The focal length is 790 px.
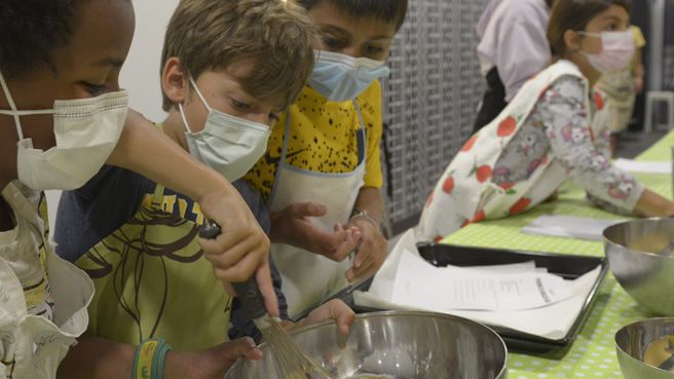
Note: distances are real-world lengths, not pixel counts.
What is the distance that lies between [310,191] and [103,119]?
76 centimetres

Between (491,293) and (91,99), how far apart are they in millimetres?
775

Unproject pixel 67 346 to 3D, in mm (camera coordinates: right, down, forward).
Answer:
(-294, 171, 843)

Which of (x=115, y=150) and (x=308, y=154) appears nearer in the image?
(x=115, y=150)

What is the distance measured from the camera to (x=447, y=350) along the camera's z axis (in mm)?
969

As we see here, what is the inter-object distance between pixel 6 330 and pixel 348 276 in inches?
33.0

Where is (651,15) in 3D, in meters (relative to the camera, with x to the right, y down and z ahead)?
(3.88, -2.15, 10.07)

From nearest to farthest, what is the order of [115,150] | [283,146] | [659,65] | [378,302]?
[115,150]
[378,302]
[283,146]
[659,65]

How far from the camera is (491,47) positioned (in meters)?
3.45

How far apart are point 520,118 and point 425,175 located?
3094mm

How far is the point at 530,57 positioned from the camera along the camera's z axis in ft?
10.7

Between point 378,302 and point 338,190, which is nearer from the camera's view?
point 378,302

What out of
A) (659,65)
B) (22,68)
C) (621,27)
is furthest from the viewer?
(659,65)

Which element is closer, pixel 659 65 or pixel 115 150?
pixel 115 150

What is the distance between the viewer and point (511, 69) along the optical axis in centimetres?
330

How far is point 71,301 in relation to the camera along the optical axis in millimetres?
921

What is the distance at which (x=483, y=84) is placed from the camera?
6.26 metres

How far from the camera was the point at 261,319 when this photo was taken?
0.89 meters

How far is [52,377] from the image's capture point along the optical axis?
841 mm

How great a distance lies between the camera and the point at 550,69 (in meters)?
2.15

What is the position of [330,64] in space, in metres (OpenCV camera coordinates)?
(-0.01, -0.23, 1.43)

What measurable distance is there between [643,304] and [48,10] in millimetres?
974

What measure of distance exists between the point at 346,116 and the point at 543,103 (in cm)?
72
